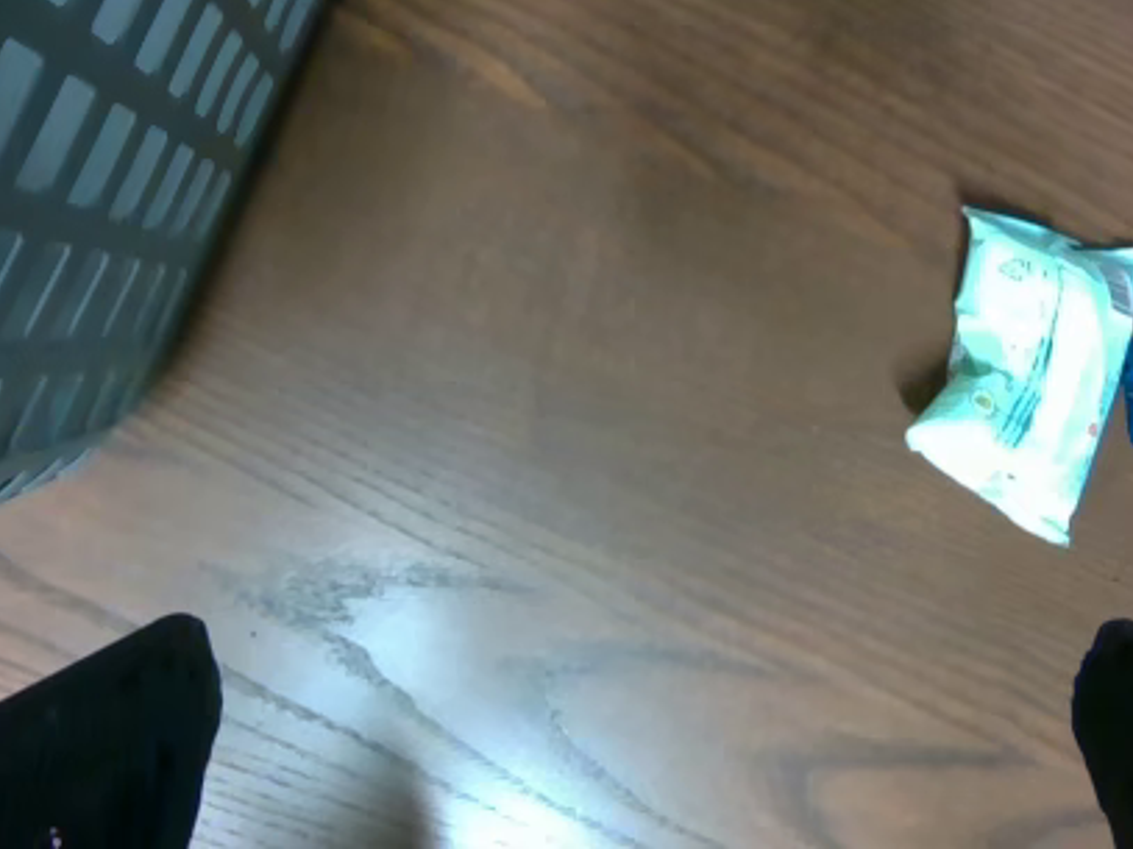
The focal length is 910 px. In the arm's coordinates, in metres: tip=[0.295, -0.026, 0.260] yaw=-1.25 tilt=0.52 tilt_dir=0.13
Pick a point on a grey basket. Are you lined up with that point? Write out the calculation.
Grey basket: pixel (32, 9)
Where the gripper would land: (563, 466)
Error right in the picture: about -0.110 m
Error up in the picture: about 0.103 m
Picture right, in the arm's axes = (cos(yaw), sin(yaw)) = (cos(-1.25), sin(-1.25)) = (0.315, -0.949)
Picture up, in the arm's axes = (-sin(yaw), cos(yaw)) = (0.949, 0.315)
Move = error right * picture right + error up * picture up = -0.110 * (0.315, -0.949) + 0.103 * (0.949, 0.315) = (0.063, 0.137) m
Goal = tip + move = (0.295, -0.026) + (0.063, 0.137) = (0.358, 0.111) m
Distance to move = sqrt(0.063^2 + 0.137^2) = 0.151 m
Lined up (within 0.02 m)? 0.151 >= 0.02, so no
